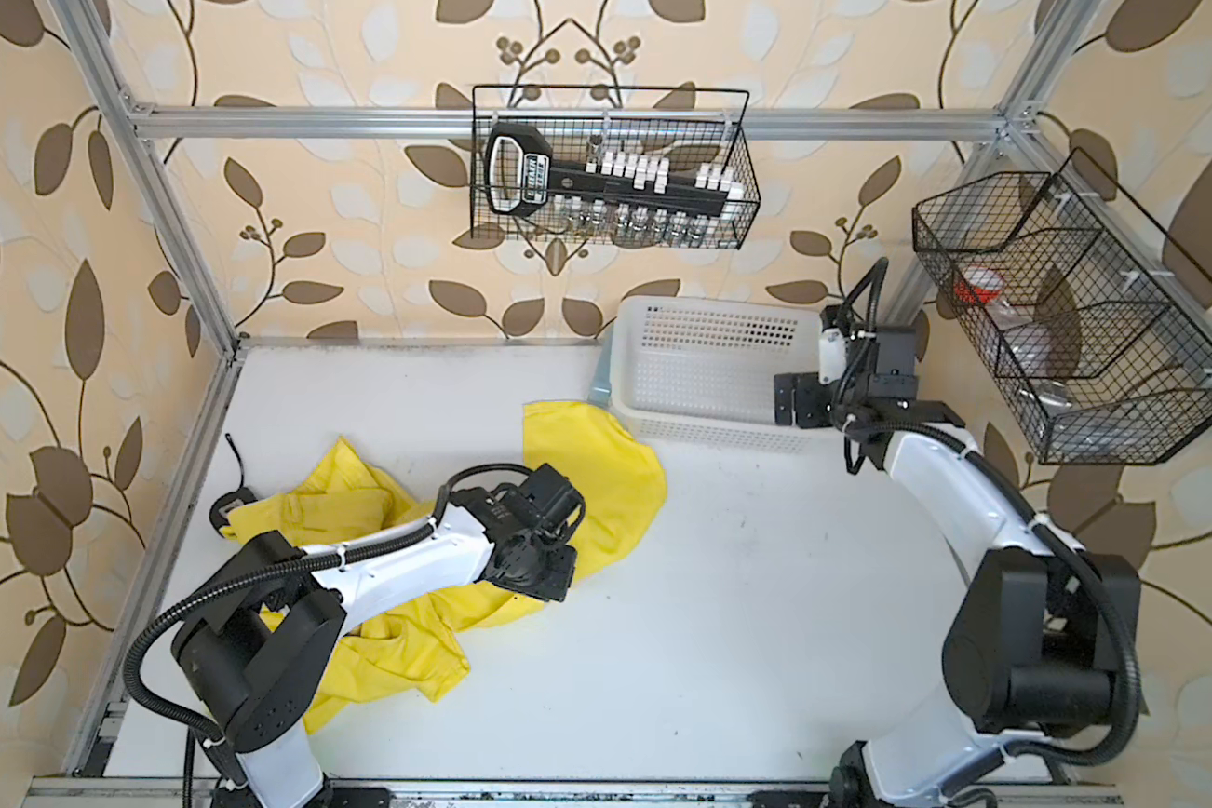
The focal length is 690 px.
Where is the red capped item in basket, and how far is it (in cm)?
(981, 285), 82.1 cm
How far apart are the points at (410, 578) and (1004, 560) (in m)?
0.43
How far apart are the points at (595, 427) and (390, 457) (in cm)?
33.1
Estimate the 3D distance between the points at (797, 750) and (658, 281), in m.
0.72
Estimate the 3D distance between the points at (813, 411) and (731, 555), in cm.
25.2
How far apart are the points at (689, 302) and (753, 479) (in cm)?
32.0
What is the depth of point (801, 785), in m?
0.79
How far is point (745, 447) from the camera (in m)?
1.05
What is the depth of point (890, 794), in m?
0.63
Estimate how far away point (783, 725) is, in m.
0.84
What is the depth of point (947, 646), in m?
0.52
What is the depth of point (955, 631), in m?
0.51
